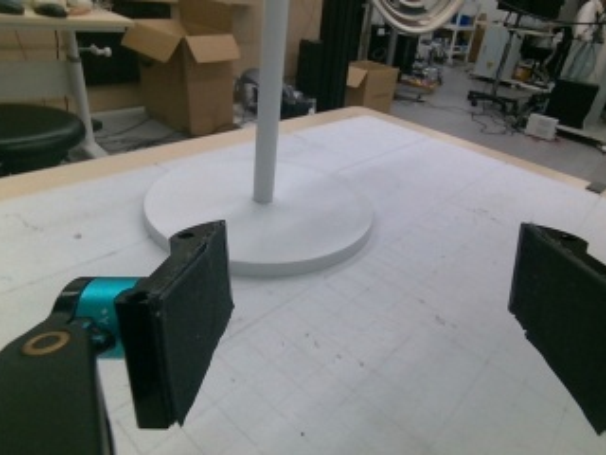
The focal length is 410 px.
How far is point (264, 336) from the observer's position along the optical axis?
0.261 m

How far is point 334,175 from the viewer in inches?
17.95

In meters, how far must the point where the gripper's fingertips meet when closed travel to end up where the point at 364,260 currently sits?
0.229

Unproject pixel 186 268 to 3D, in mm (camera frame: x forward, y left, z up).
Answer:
(80, 22, -8)

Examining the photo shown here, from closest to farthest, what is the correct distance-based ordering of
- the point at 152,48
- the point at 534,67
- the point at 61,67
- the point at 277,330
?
the point at 277,330, the point at 61,67, the point at 152,48, the point at 534,67

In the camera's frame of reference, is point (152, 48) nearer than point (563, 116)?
Yes

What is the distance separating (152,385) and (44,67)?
6.815 feet

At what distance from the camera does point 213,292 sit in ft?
0.300

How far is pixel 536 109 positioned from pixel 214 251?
3862 mm

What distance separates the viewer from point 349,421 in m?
0.213

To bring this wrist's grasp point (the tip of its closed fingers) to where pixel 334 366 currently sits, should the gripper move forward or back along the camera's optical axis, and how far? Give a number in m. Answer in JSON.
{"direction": "forward", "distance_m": 0.131}

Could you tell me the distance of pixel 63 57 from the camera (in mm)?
1808

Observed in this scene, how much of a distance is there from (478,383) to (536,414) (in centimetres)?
3.4

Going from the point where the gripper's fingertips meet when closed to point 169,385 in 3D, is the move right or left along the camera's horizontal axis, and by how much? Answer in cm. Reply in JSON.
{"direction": "left", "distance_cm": 4.0}

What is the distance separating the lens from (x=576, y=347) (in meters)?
0.075

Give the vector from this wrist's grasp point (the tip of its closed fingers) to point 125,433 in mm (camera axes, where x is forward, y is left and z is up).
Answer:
(90, 102, -91)

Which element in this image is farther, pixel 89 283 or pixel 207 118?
pixel 207 118

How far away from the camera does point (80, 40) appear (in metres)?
2.256

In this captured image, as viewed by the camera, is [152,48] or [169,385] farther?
[152,48]

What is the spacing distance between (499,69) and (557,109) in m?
0.784

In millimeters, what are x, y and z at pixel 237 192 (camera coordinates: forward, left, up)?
(401, 62, 34)

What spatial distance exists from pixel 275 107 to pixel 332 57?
1233mm

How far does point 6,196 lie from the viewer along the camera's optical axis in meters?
0.381

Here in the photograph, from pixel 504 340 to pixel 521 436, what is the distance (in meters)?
0.073

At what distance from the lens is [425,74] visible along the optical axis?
3859 mm

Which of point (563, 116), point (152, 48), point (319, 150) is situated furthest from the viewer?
point (563, 116)

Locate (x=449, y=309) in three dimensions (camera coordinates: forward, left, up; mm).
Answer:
(294, -108, -60)
